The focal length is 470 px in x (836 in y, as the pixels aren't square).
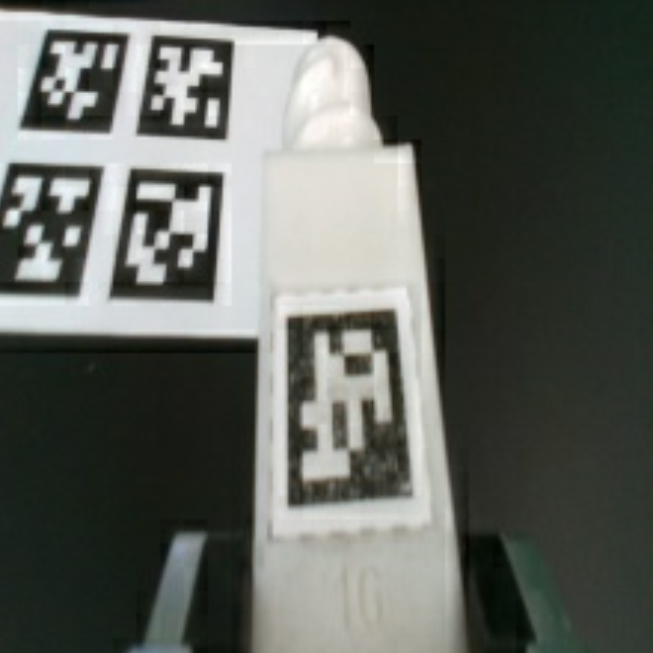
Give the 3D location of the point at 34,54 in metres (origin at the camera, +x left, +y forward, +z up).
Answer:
(0.168, 0.272, 0.088)

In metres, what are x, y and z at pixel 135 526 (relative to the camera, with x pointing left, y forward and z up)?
(0.075, 0.186, -0.044)

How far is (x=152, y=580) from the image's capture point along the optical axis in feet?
0.587

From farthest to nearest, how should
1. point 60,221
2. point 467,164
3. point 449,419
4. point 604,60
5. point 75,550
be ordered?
point 604,60, point 467,164, point 60,221, point 449,419, point 75,550

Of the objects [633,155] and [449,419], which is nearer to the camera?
[449,419]

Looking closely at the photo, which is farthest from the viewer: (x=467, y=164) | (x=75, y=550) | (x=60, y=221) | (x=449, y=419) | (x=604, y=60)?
(x=604, y=60)

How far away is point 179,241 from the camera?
0.763ft

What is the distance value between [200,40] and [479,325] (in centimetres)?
18.7

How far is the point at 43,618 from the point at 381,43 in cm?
24.0

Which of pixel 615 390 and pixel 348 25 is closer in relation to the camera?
pixel 615 390

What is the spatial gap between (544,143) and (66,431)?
25.7cm

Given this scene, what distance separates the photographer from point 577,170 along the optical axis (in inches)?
10.27

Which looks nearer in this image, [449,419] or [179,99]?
[449,419]

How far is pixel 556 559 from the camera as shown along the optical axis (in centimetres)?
18.8

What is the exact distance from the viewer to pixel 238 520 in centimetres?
18.8

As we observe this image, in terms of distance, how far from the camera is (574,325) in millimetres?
226

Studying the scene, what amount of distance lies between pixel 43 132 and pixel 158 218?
0.242ft

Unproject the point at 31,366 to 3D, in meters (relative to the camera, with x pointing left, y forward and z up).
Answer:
(0.129, 0.207, -0.010)

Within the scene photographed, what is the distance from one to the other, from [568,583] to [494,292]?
0.081 metres

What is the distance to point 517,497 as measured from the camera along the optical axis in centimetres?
19.6

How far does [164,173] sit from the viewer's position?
9.70 inches

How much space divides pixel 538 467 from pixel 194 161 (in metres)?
0.188

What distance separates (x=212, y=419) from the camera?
0.662ft
